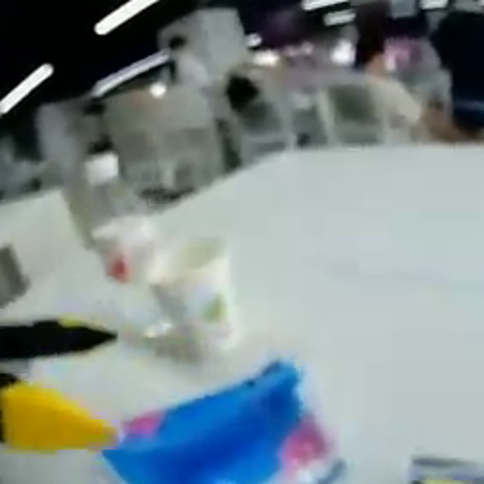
**Question:** Give the true size of the paper cup at x=206, y=305 along its longest axis. In cm, please. Number only.
**Answer:** 9.8

**Question:** Give your best guess for how wide the paper cup at x=206, y=305 is. In cm, please. Number only.
**Answer:** 5.7

**Question:** Guess how far the paper cup at x=206, y=305 is from the lens. In cm, please. Number only.
**Answer:** 31.2

